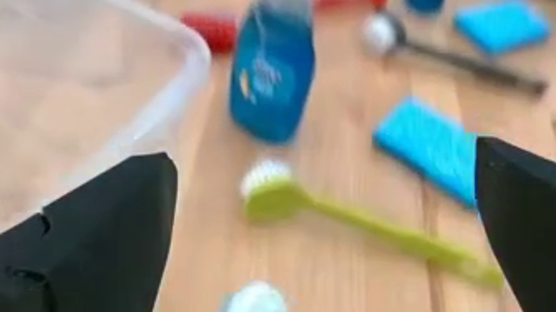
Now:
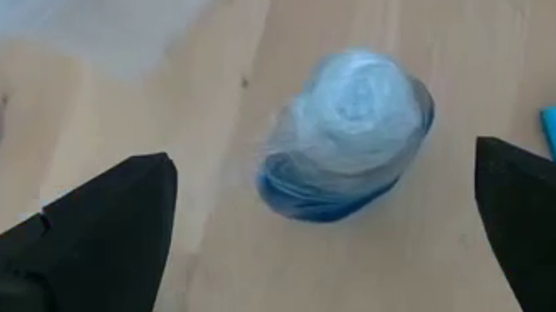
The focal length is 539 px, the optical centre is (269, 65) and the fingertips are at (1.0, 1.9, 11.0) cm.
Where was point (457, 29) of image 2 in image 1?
[313, 302]
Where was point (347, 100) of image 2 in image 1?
out of view
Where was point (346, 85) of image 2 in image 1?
[249, 306]
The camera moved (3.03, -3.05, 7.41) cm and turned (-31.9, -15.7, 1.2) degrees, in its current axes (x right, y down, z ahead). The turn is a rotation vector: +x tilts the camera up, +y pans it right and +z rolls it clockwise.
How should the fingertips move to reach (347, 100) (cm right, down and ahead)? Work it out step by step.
Match in image 1: out of view, so can't triangulate
Estimated depth ≈ 12.0 cm
Right of the camera = (x − centre x) × depth / focal length = (347 − 269) × 12.0 / 539 = 1.7 cm
Down from the camera = (y − centre y) × depth / focal length = (100 − 65) × 12.0 / 539 = 0.8 cm
From the fingertips = (right, down, depth) − fingertips = (1.7, 0.8, 12.0) − (1.0, 1.9, 11.0) = (0.7, -1.1, 1.0) cm
If I closed now, would that point be between the fingertips? maybe
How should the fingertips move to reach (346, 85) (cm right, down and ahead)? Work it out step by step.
Match in image 1: (249, 306)
Lens distortion: small
Corrected for the turn = (249, 306) rotated by (31.9, 15.7, -1.2) degrees = (400, -10)
Disparity in y = -10 − 85 = -95 px
Pixels from centre = -10 − 65 = -75 px
Depth = (focal length × move down − pixels from centre × move ahead) / disparity = (539 × (-3.05) − (-75) × 7.41) / (-95) = (-1643.95 − (-555.75)) / (-95) = -1088.2 / (-95) = 11.5 cm
Right of the camera = (x − centre x) × depth / focal length = (346 − 269) × 11.5 / 539 = 1.6 cm
Down from the camera = (y − centre y) × depth / focal length = (85 − 65) × 11.5 / 539 = 0.4 cm
From the fingertips = (right, down, depth) − fingertips = (1.6, 0.4, 11.5) − (1.0, 1.9, 11.0) = (0.6, -1.5, 0.5) cm
If I closed now, would that point be between the fingertips? maybe
